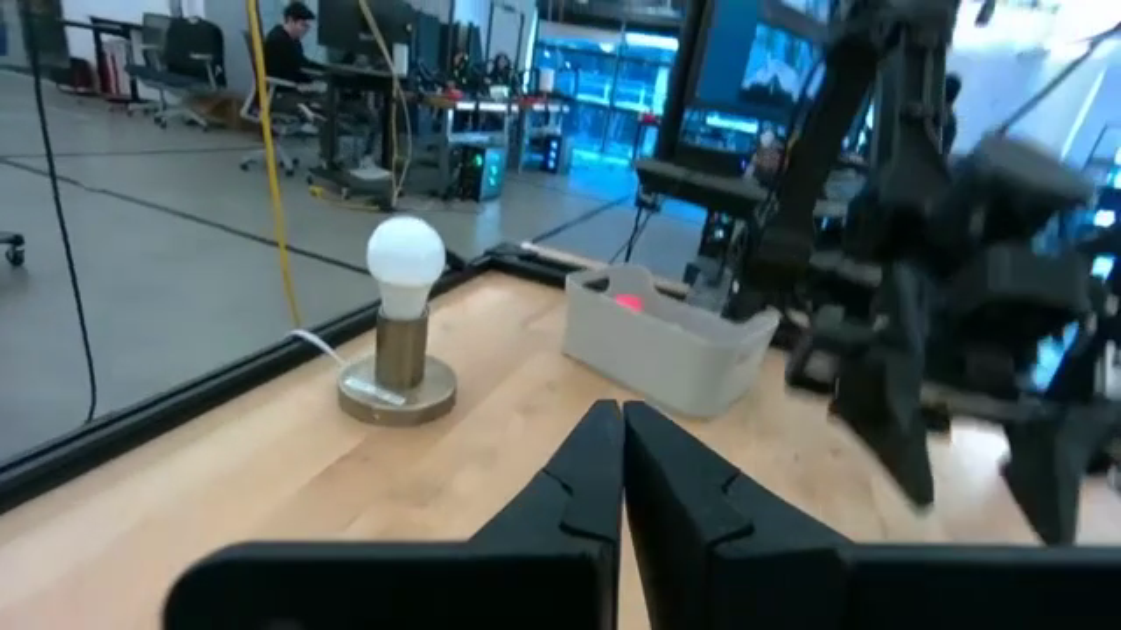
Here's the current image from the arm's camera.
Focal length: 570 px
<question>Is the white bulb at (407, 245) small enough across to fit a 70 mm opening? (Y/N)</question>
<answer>Y.</answer>
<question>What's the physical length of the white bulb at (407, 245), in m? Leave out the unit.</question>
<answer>0.078</answer>
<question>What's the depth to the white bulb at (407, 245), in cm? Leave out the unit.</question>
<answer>41.8</answer>
